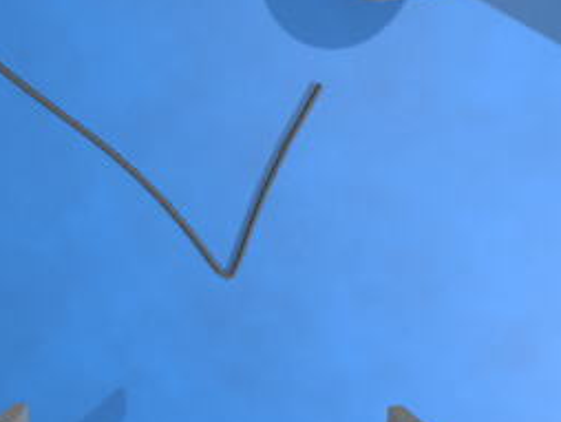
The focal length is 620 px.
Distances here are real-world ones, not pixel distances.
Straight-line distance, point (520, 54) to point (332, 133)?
11.6 centimeters
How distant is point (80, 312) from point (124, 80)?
14.9 centimeters
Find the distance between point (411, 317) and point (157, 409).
18.1 centimeters
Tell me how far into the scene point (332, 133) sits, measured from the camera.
38.9 centimeters
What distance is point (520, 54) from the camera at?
39.4 centimeters
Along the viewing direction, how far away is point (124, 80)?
37.3 centimeters
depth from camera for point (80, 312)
38.8 centimeters
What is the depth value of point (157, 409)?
40.2 centimeters
